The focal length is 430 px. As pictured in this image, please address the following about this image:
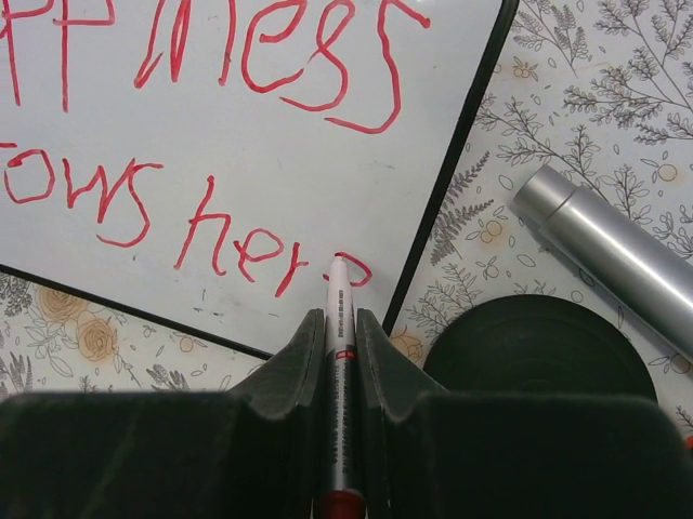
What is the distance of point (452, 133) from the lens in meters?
0.166

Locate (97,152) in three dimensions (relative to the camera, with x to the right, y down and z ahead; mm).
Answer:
(-117, -52, 198)

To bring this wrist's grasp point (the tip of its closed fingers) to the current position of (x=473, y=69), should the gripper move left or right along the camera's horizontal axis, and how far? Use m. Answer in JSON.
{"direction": "right", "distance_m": 0.048}

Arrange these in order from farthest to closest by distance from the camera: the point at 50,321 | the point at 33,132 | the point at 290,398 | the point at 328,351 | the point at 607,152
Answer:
1. the point at 50,321
2. the point at 607,152
3. the point at 33,132
4. the point at 328,351
5. the point at 290,398

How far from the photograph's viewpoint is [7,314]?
0.289 metres

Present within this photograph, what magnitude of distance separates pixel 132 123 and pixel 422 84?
12.7 centimetres

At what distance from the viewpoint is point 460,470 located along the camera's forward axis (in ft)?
0.100

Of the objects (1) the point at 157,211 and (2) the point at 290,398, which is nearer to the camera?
(2) the point at 290,398

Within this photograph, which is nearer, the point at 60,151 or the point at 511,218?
the point at 60,151

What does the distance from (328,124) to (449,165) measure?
52 millimetres

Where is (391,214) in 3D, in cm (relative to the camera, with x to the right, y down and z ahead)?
(2.0, -2.2, 18.7)

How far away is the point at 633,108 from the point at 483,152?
8.3cm

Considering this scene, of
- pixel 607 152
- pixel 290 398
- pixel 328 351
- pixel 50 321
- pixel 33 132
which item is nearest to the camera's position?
pixel 290 398

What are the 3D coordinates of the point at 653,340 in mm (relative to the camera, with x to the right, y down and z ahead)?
(158, 39, 216)

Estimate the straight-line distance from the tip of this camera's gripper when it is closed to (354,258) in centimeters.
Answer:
5.5

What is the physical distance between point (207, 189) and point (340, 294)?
8.9 cm

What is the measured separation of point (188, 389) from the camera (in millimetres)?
261

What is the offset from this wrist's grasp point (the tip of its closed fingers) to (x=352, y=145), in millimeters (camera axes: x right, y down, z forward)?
(4, -68, 27)

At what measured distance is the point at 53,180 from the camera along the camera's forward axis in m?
0.209

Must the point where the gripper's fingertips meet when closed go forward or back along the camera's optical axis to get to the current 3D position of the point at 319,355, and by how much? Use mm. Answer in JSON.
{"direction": "back", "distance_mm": 50}

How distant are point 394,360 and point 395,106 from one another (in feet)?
0.357

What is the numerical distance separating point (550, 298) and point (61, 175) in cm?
25.4

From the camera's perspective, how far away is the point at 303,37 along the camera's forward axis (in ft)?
0.526

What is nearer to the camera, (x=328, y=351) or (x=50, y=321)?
(x=328, y=351)

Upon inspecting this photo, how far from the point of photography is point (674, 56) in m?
0.229

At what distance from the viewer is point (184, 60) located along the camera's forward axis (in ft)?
0.564

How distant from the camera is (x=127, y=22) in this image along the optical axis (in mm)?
170
